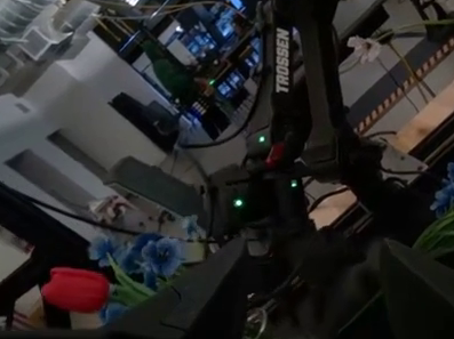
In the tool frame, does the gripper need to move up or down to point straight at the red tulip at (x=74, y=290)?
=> down
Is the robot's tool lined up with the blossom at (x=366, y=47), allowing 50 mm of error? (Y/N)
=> N
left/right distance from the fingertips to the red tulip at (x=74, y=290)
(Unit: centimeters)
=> 16.2 cm to the left
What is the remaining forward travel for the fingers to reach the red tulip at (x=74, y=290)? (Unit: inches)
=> 5.1 in
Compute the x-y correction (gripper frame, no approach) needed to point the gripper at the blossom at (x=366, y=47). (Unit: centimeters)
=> 6.5 cm to the right, 5.9 cm up
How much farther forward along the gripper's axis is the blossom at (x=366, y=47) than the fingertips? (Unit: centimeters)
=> 26.4 cm
